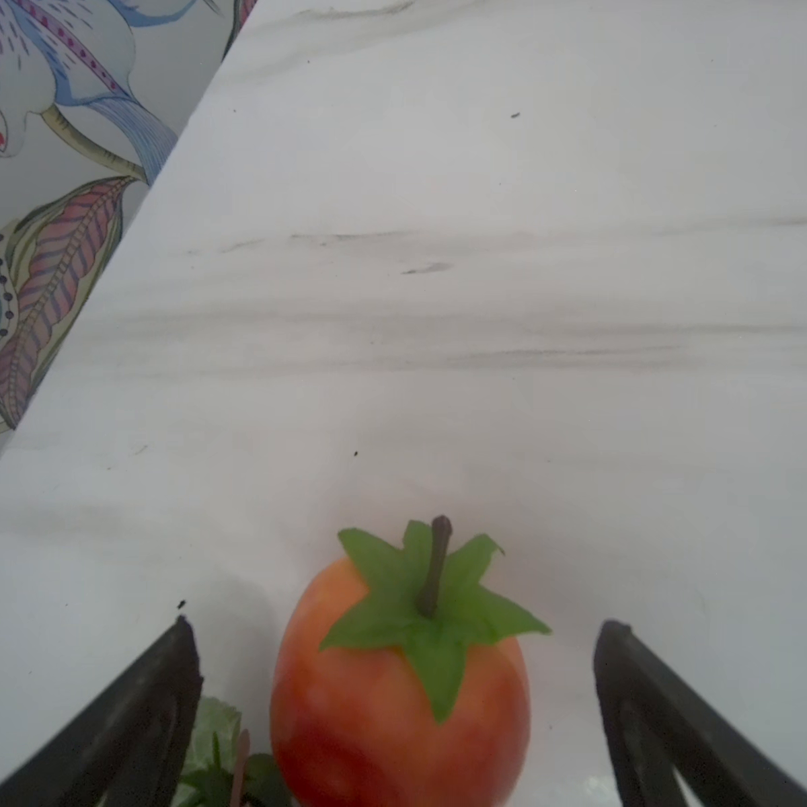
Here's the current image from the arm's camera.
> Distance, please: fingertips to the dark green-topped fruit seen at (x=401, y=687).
0.7 cm
